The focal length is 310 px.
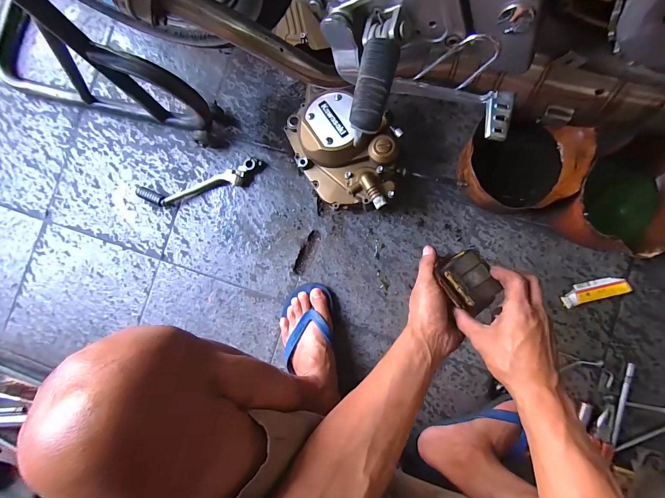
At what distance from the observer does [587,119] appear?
0.385 m

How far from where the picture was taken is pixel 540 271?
0.592 meters

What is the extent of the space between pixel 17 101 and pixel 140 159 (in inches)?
13.59

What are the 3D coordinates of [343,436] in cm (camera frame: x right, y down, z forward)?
(1.2, 19.4, 31.9)

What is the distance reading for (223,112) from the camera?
25.62 inches

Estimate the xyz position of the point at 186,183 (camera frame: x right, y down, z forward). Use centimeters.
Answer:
(-31.4, -14.1, 66.8)

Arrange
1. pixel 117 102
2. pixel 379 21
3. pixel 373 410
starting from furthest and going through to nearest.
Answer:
1. pixel 117 102
2. pixel 373 410
3. pixel 379 21

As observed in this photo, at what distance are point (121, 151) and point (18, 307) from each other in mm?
413

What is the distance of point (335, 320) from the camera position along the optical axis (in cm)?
61.6

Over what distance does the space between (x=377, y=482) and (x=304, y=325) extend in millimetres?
302

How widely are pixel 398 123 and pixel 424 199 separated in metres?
0.160

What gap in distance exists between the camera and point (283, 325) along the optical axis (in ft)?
1.967

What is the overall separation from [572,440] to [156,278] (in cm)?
71.6

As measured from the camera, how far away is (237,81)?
67.6 centimetres

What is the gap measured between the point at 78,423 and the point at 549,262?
2.301 ft

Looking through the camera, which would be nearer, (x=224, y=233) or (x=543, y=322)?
(x=543, y=322)

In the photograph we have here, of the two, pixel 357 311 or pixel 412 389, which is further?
pixel 357 311

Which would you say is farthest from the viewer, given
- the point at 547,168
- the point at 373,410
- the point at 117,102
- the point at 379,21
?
the point at 117,102

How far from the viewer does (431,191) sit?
0.619 m

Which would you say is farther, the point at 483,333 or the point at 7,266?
the point at 7,266

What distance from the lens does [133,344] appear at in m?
0.231

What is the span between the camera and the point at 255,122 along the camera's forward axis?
66.2 centimetres

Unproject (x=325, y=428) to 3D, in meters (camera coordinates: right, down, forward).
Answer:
(-0.007, 0.192, 0.330)
